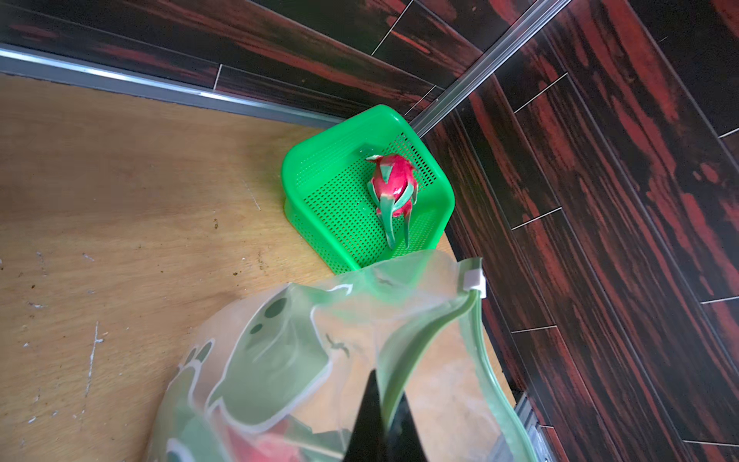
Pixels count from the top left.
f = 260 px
- Quick one: depth of pixel (615, 89)?
- approximately 18.5 inches
- Quick one: depth of pixel (629, 220)?
- approximately 18.9 inches
- Quick one: depth of pixel (438, 80)?
- approximately 24.0 inches
- Quick one: depth of pixel (114, 397)?
- approximately 9.5 inches
- Quick one: depth of pixel (89, 338)?
- approximately 9.6 inches
- Quick one: depth of pixel (474, 72)?
- approximately 23.8 inches
